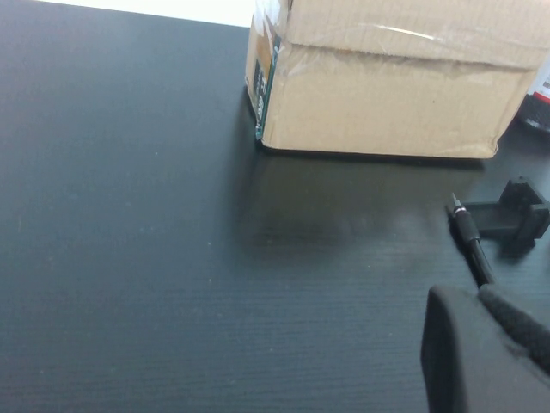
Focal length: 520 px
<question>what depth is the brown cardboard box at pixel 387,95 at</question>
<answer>38.3 cm</answer>
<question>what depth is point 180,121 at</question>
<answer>41.4 cm</answer>
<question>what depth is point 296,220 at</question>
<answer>34.6 cm</answer>
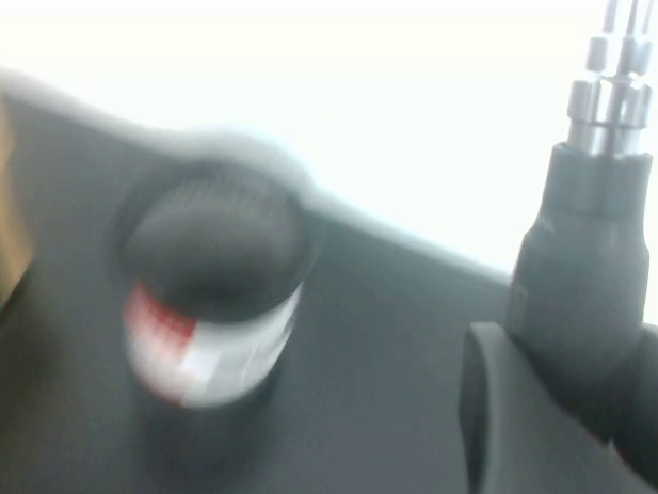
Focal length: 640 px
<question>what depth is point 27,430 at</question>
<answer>41.5 cm</answer>
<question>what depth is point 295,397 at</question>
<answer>49.2 cm</answer>
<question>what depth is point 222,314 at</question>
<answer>40.1 cm</answer>
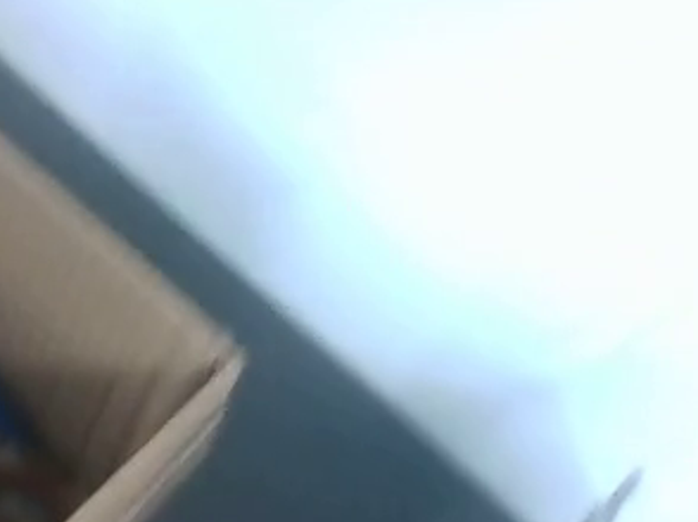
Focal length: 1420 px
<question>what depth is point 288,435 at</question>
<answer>67.1 cm</answer>
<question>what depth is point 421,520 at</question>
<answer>66.2 cm</answer>
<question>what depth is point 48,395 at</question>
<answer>59.5 cm</answer>
